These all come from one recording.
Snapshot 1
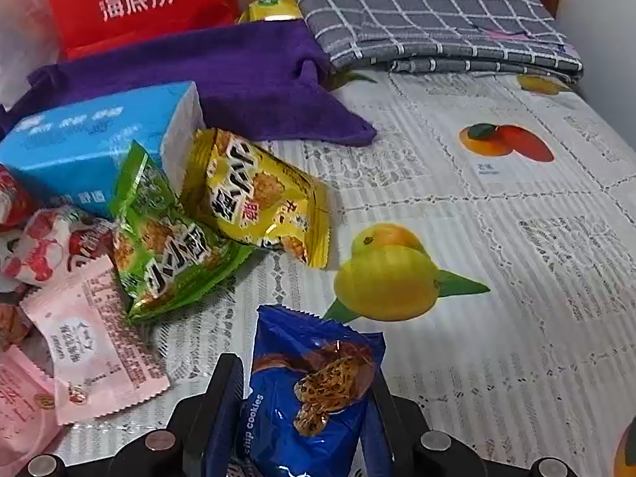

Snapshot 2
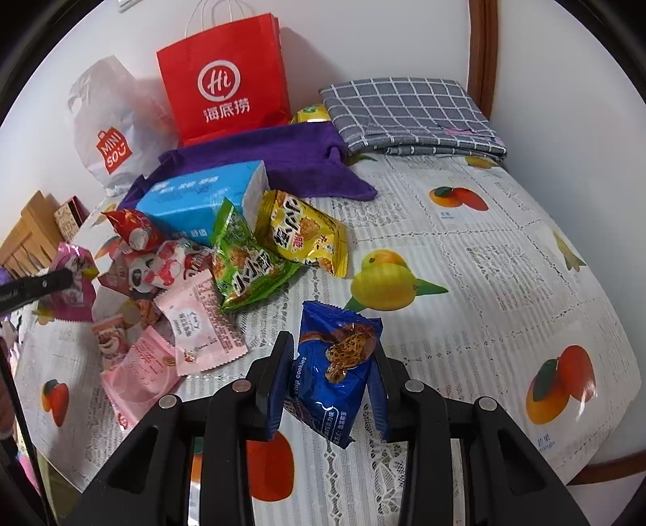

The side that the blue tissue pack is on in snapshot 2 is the left.
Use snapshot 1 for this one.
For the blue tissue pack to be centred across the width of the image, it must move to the right.
